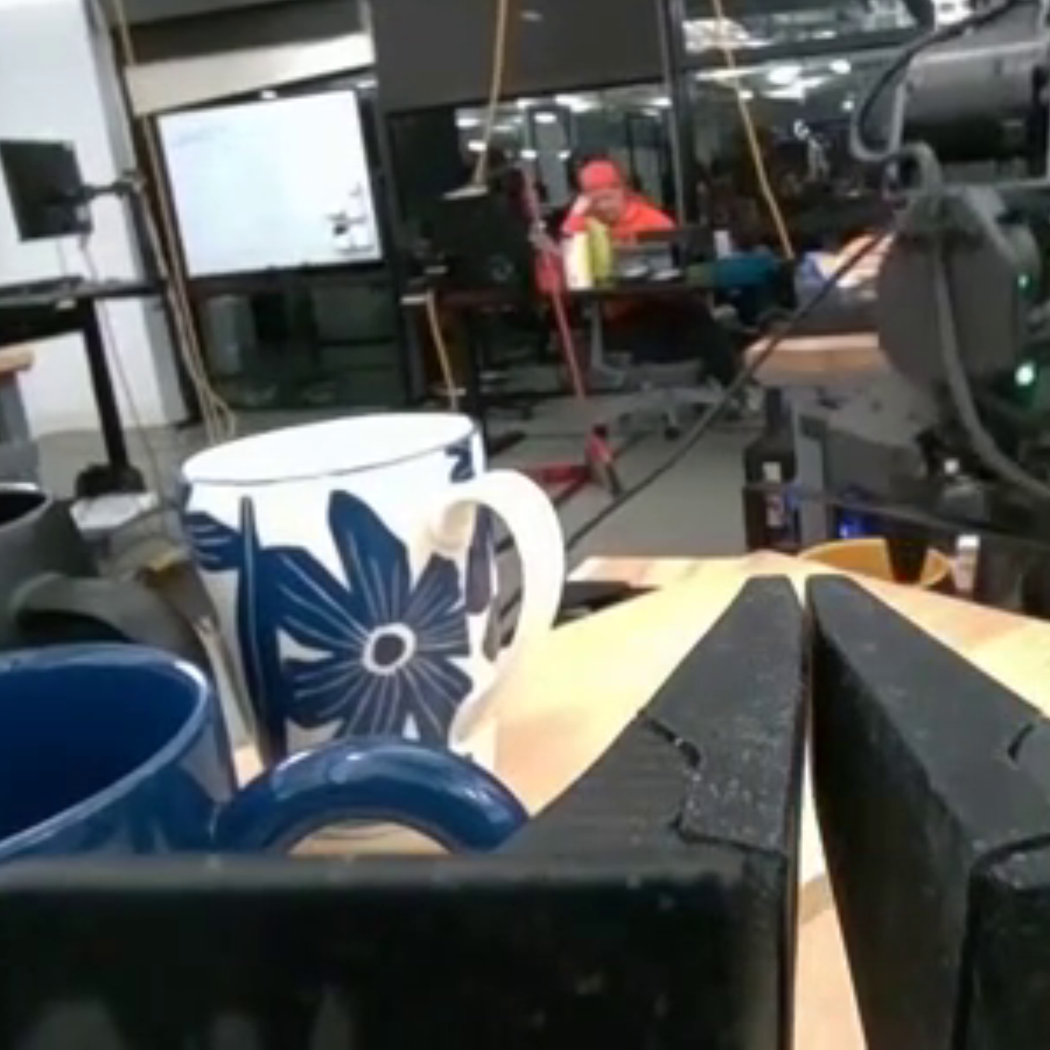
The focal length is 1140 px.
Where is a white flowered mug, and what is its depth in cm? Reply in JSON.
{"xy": [337, 505], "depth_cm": 26.7}
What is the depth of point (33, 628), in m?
0.229
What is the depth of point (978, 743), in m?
0.070
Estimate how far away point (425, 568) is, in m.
0.280
